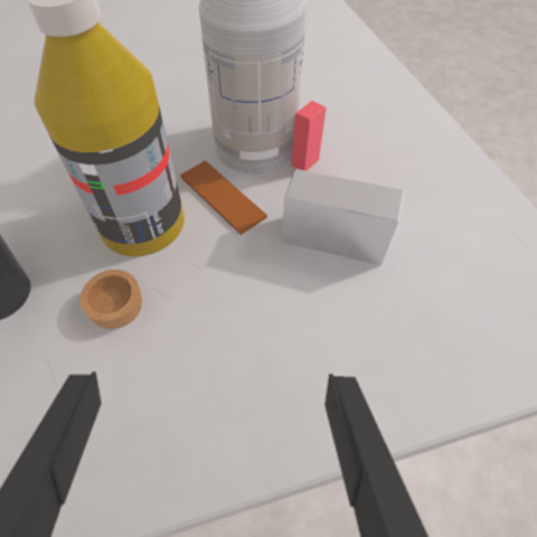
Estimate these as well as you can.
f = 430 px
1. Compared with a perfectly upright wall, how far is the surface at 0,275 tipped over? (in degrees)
4 deg.
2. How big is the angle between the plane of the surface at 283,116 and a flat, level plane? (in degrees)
90 deg.
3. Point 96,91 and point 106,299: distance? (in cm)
13cm.
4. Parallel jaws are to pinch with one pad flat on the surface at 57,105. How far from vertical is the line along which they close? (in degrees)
58 deg.
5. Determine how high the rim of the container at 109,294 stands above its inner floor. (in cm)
1cm.
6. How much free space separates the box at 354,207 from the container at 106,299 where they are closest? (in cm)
10cm.
